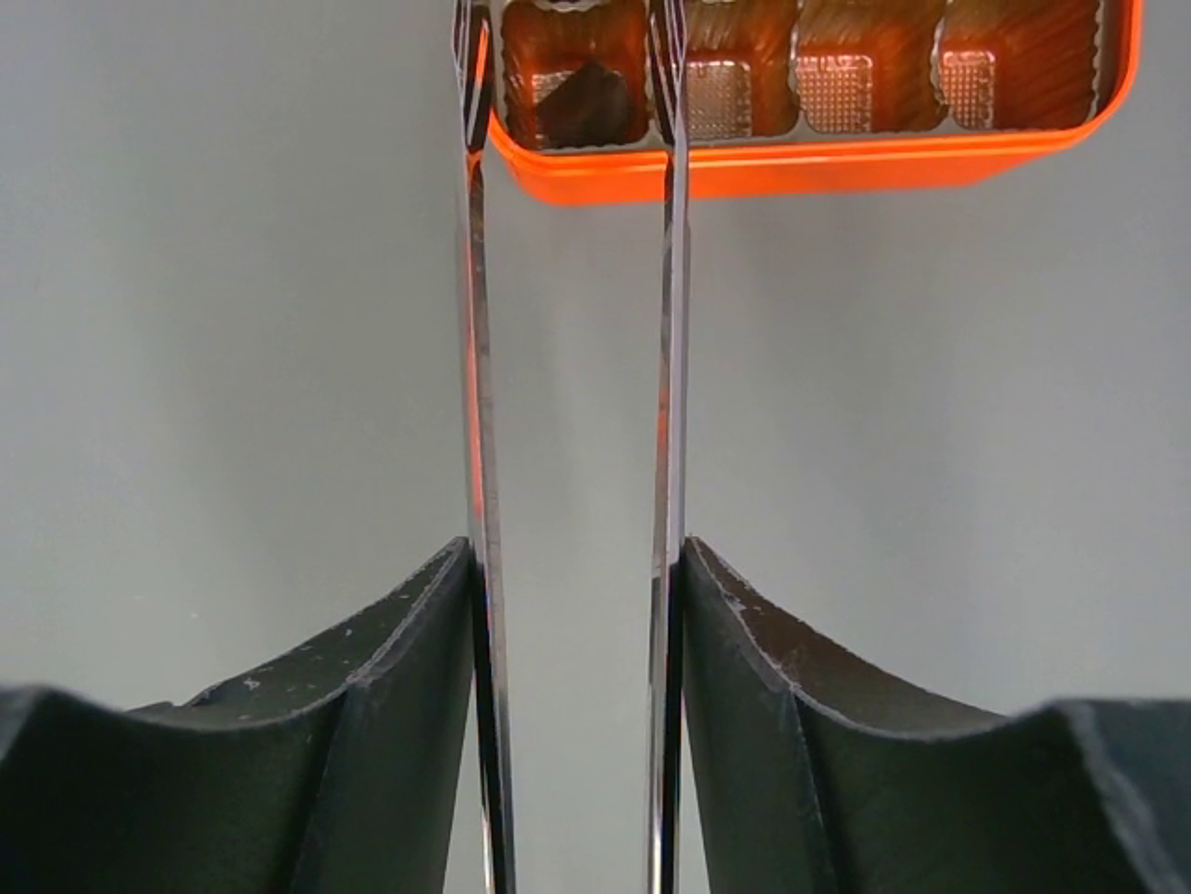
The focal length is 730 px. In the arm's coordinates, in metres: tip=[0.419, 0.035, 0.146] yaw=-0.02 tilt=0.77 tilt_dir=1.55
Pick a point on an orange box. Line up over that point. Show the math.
Orange box: at (838, 166)
Where the gripper would land: (583, 471)
Offset right in the picture ≈ 0.077 m
Offset up in the picture ≈ 0.100 m
Picture right, in the arm's axes = (cos(yaw), sin(yaw)) = (cos(-0.02), sin(-0.02)) = (1.000, -0.020)
Picture up, in the arm's axes = (-sin(yaw), cos(yaw)) = (0.020, 1.000)
Move = offset right · picture right + offset up · picture up = 0.077 · (1.000, -0.020) + 0.100 · (0.020, 1.000) = (0.079, 0.098) m
Goal = tip + move = (0.419, 0.035) + (0.079, 0.098) = (0.498, 0.133) m
Distance to move = √(0.079² + 0.098²) = 0.126 m
Lined up already (within 0.02 m)? 0.126 ≥ 0.02, so no
